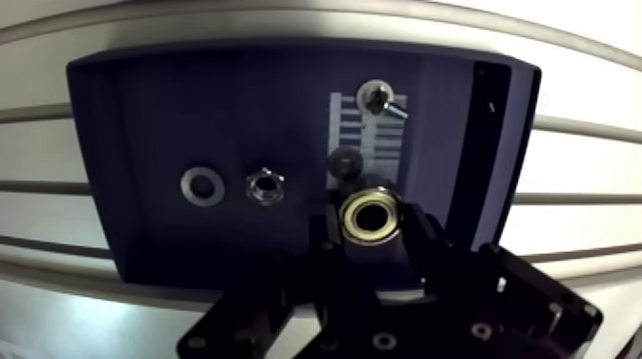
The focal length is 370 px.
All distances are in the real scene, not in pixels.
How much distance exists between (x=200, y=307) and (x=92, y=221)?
0.09 meters

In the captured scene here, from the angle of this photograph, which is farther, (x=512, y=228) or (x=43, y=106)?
(x=512, y=228)

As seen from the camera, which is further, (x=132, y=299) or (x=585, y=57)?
(x=132, y=299)

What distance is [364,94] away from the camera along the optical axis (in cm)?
16.2

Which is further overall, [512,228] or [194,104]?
[512,228]

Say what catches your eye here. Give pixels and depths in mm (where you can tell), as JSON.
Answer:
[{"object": "small dark ring", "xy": [346, 162]}, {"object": "dark navy rectangular parts tray", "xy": [124, 115], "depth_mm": 167}, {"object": "silver screw", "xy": [375, 95], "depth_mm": 162}, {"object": "brass-coloured inner ring", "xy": [373, 215]}, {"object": "flat silver washer", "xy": [201, 184], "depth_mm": 183}, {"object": "steel hex nut", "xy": [266, 184], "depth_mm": 178}]

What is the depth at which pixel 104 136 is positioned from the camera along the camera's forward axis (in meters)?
0.16

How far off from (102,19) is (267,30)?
8.7 cm

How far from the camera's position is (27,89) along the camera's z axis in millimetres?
162

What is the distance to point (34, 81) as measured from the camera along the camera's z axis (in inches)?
6.32

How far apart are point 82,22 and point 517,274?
22.8 cm

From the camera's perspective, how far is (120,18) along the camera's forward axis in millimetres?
152

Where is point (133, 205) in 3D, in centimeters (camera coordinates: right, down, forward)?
(-9.6, 1.2, 18.6)

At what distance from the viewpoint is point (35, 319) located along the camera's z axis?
24.1 cm

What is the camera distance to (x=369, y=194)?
0.18m

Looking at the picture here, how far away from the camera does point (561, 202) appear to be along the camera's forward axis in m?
0.20

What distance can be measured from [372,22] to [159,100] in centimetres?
10.7

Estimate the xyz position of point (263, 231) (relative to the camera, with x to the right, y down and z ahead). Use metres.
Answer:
(-0.024, 0.026, 0.199)
